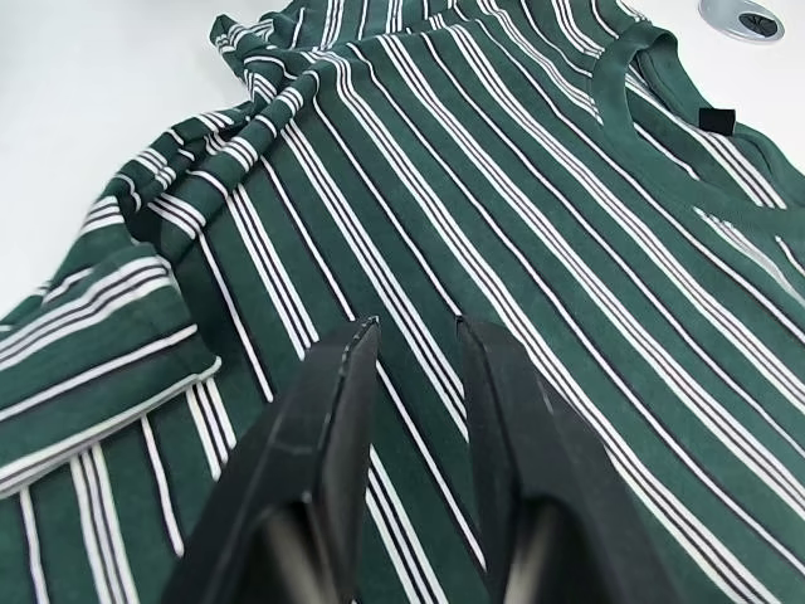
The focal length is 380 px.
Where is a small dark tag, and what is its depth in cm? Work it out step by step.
Pixel: (716, 122)
Edges: (698, 119), (735, 123)
Apparent size = √((735 − 698)² + (123 − 119)²) = 37 px
Actual size ≈ 2.0 cm
Depth = focal length × actual size / apparent size = 380 × 2.0 / 37 = 20.5 cm
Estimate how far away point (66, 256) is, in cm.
14.4
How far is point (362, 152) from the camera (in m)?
0.190
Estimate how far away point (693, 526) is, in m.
0.125
